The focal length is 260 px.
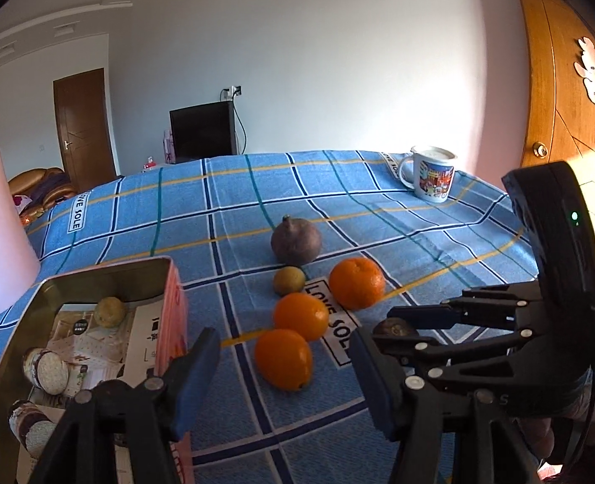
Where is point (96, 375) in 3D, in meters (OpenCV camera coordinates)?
(-0.149, 0.095, 0.127)

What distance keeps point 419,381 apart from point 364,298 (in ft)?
0.409

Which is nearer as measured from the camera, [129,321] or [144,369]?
[144,369]

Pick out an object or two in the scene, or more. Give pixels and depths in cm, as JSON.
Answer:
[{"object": "printed white mug", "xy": [432, 173], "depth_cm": 42.3}, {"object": "pink tin box", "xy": [82, 350], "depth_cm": 14.2}, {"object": "yellowish fruit", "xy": [110, 312], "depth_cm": 17.1}]

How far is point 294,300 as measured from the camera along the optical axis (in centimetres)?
17.2

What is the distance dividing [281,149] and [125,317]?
4.912ft

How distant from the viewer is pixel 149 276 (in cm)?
18.7

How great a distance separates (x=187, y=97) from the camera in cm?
182.4

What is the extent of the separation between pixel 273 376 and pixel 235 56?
1899mm

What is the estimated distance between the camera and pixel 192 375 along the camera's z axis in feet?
0.251

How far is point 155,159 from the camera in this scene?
2.536m

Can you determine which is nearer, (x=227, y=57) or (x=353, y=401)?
(x=353, y=401)

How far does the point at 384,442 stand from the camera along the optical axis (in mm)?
108

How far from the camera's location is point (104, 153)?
10.268ft

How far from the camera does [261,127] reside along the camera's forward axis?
5.065 feet

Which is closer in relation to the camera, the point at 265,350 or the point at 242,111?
the point at 265,350

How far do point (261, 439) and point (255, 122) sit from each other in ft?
5.642

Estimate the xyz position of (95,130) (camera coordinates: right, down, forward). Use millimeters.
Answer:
(-3120, -1877, 2827)
